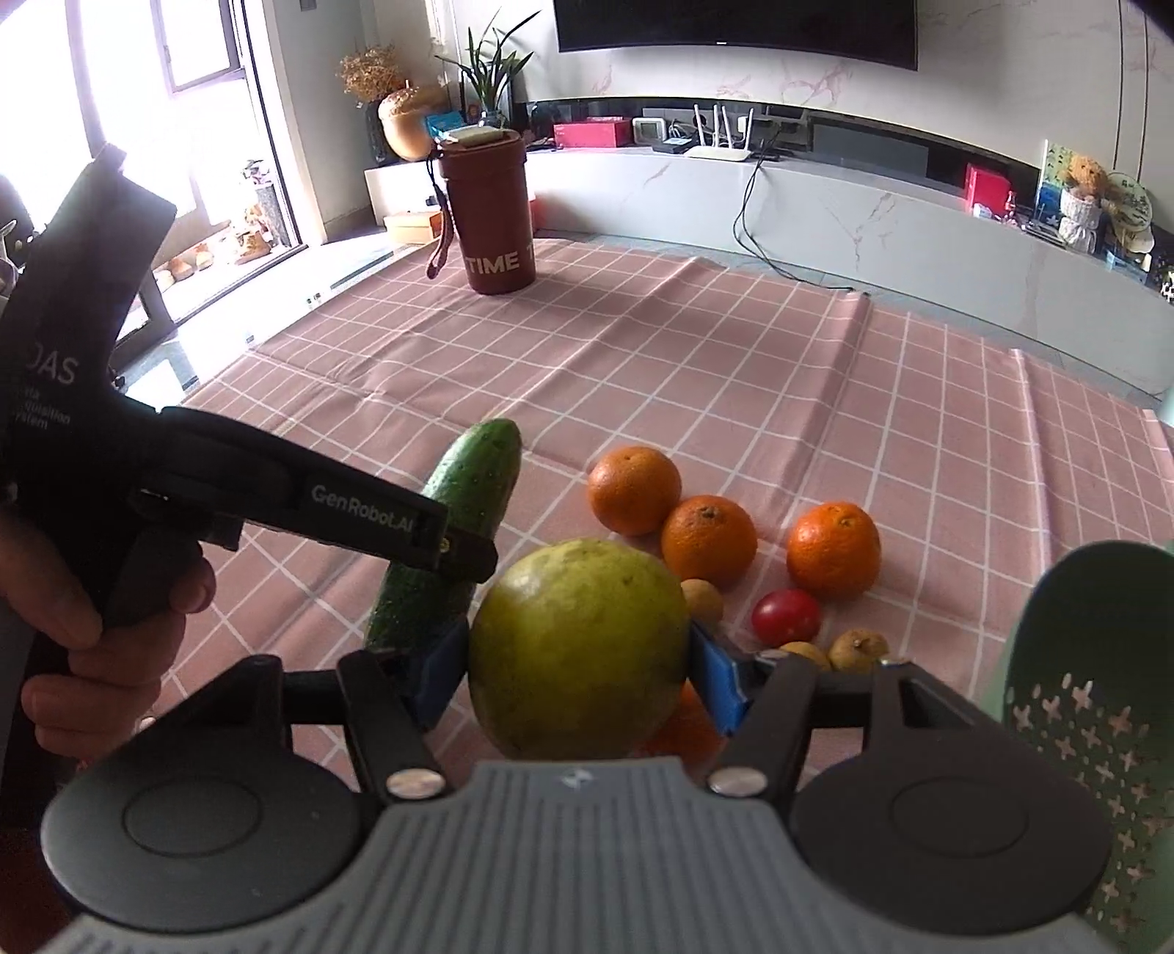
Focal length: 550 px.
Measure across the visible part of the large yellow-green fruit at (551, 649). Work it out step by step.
Physical size: about 4.9 cm
Edges: (469, 649), (688, 649)
Size in the image = 688 - 469 = 219 px
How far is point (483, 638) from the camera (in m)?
0.117
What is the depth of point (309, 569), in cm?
27.7
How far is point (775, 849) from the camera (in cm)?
4.4
